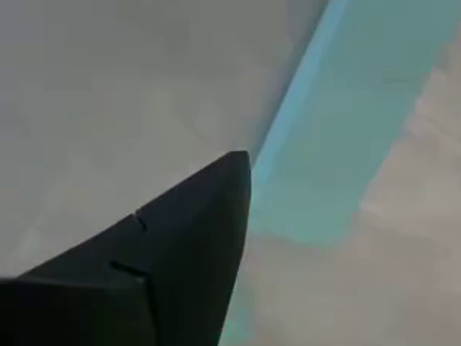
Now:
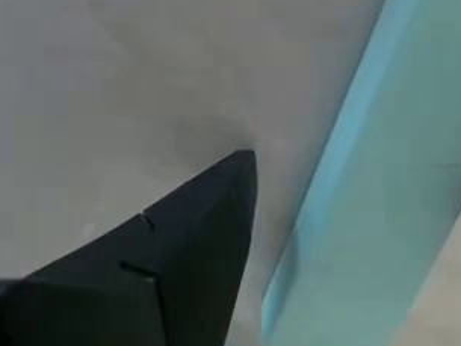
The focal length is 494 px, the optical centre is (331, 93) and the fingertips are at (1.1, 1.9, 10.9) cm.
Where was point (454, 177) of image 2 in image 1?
[401, 89]
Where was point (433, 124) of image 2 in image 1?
[385, 49]
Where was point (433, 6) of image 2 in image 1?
out of view
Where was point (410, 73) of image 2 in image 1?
[369, 6]
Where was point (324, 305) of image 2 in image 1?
[293, 190]
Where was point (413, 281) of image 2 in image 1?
[366, 173]
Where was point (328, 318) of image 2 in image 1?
[297, 200]
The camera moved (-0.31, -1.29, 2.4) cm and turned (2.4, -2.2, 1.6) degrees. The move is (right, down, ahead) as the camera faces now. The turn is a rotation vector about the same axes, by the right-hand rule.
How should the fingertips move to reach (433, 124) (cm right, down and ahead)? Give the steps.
Match in image 1: (385, 49)
Lens distortion: small
With the camera's turn undone = (385, 49) rotated by (-2.4, 2.2, -1.6) degrees = (403, 68)
Disparity in y = 68 - 124 = -56 px
Pixels from centre = 68 - 93 = -25 px
Depth = (focal length · move down - pixels from centre · move ahead) / disparity = (494 · (-1.29) - (-25) · 2.4) / (-56) = (-637.26 - (-60)) / (-56) = -577.26 / (-56) = 10.3 cm
Right of the camera = (x - centre x) · depth / focal length = (433 - 331) · 10.3 / 494 = 2.1 cm
Down from the camera = (y - centre y) · depth / focal length = (124 - 93) · 10.3 / 494 = 0.6 cm
Offset = (right, down, depth) - fingertips = (2.1, 0.6, 10.3) - (1.1, 1.9, 10.9) = (1.0, -1.3, -0.6) cm
Between the fingers? maybe
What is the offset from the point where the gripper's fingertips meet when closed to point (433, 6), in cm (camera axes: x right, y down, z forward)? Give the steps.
Match in image 1: out of view, so can't triangulate
Estimated depth ≈ 9.8 cm
Right of the camera = (x - centre x) · depth / focal length = (433 - 331) · 9.8 / 494 = 2.0 cm
Down from the camera = (y - centre y) · depth / focal length = (6 - 93) · 9.8 / 494 = -1.7 cm
Offset = (right, down, depth) - fingertips = (2.0, -1.7, 9.8) - (1.1, 1.9, 10.9) = (0.9, -3.6, -1.1) cm
Between the fingers? no
